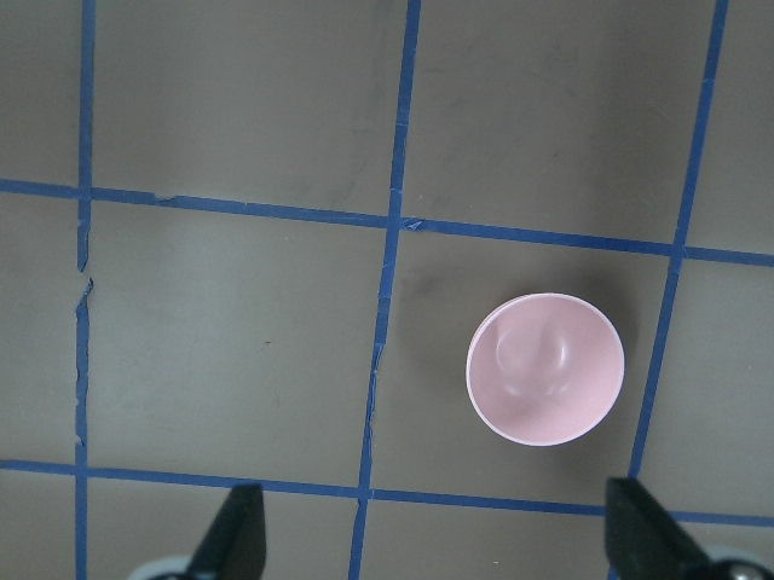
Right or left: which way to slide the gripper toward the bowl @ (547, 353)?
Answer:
right
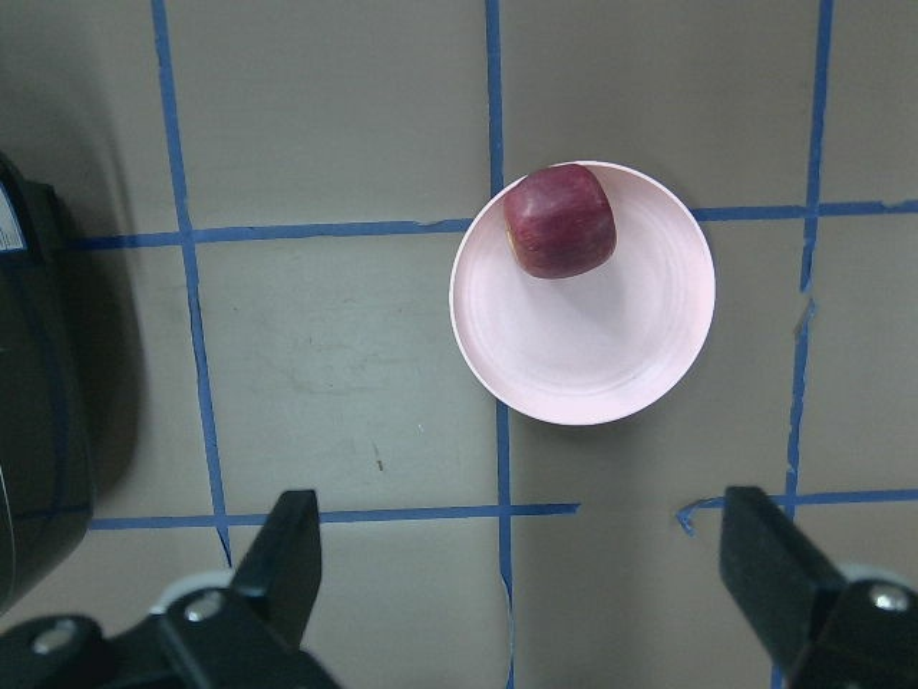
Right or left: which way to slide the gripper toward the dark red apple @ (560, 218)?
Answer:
right
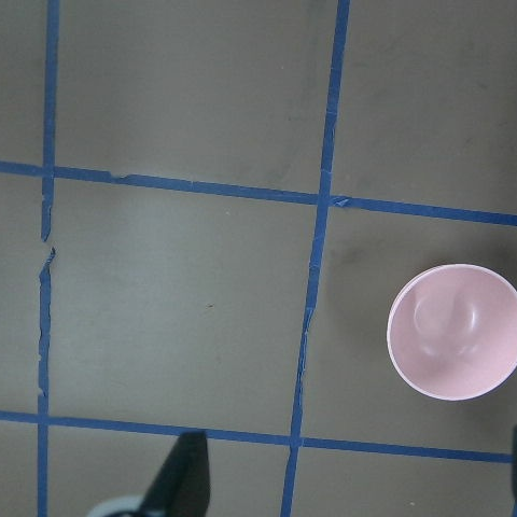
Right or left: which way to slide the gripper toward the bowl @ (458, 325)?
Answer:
right
